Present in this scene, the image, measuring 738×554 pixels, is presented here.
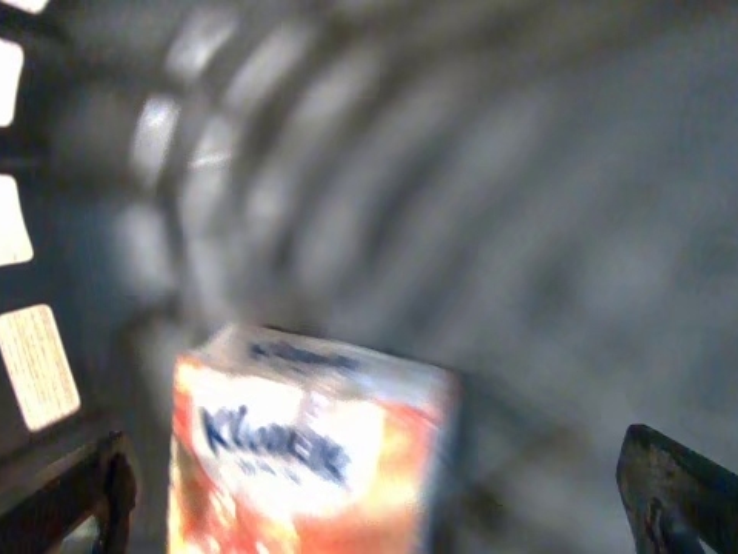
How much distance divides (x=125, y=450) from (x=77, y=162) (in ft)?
0.24

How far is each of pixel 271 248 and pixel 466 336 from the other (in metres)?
0.05

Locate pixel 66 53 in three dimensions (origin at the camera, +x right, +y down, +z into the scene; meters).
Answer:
(-0.070, -0.052, 0.116)

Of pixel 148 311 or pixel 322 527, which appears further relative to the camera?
pixel 148 311

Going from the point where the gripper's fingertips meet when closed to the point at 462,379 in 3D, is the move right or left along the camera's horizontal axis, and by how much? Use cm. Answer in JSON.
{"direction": "right", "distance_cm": 2.0}

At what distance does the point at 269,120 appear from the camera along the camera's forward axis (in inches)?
4.63

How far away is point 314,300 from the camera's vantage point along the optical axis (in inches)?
4.74

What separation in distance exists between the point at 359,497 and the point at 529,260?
0.06 m

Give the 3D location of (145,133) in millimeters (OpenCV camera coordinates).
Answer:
(-54, -35, 123)

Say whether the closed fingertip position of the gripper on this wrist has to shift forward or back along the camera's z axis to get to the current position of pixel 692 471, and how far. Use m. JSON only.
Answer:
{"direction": "back", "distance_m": 0.021}

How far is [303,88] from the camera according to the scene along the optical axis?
115 millimetres

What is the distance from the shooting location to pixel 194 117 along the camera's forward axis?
0.12m

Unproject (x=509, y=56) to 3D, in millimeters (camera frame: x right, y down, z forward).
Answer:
(29, -46, 103)

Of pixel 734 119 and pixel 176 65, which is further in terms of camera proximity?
pixel 176 65

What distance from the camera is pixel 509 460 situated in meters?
0.11

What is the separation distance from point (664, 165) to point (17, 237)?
14.3cm

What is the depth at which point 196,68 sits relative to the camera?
0.12 metres

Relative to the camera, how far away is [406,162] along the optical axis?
111mm

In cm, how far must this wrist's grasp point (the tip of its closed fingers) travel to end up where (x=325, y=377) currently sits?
1.8

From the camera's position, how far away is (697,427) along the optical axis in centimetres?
10.4

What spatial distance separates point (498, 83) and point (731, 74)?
44mm

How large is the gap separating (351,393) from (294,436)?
13mm

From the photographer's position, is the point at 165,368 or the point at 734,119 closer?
the point at 734,119

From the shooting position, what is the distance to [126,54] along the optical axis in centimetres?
11.9

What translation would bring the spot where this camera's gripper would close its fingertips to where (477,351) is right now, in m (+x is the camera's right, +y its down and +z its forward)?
(0.023, -0.017, 0.018)
